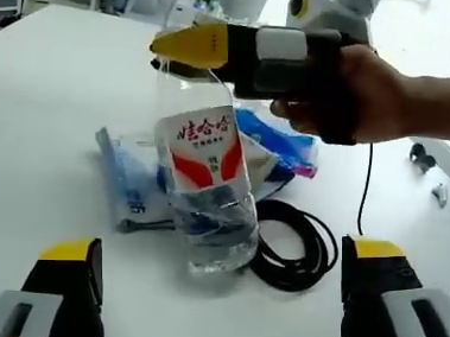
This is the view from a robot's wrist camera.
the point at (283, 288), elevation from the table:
0 mm
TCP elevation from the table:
74 mm
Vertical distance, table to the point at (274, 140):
43 mm
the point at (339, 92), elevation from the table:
152 mm
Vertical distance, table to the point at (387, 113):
160 mm
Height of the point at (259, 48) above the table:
157 mm
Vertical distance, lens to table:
174 mm
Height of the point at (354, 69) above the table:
175 mm
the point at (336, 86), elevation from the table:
155 mm
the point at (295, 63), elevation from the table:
158 mm
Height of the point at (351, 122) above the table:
136 mm
